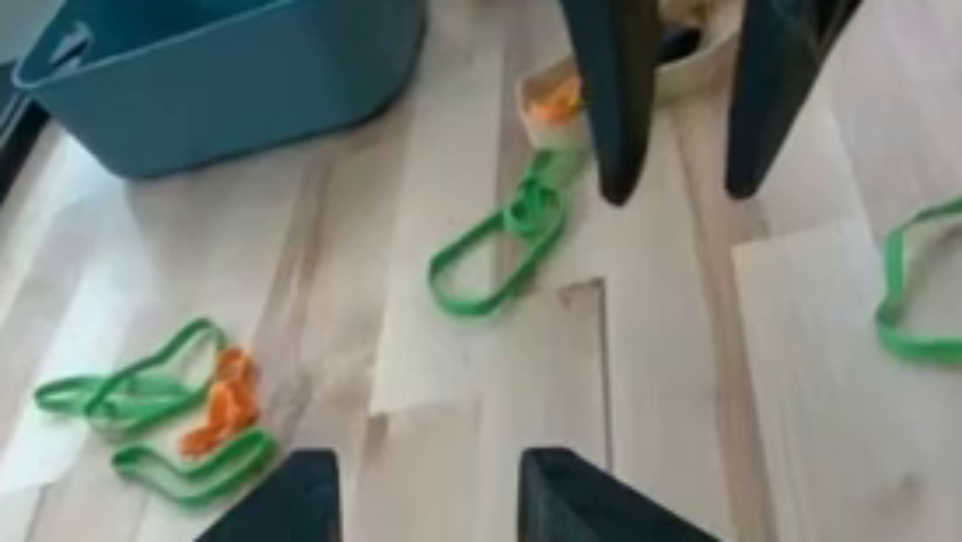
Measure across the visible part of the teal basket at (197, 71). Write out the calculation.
True size ≈ 21.5 cm
Edges: (15, 82), (421, 29)
Size in pixels = √((421 - 15)² + (82 - 29)²) = 409 px
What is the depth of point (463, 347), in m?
0.410
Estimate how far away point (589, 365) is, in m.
0.377
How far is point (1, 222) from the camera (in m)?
0.659
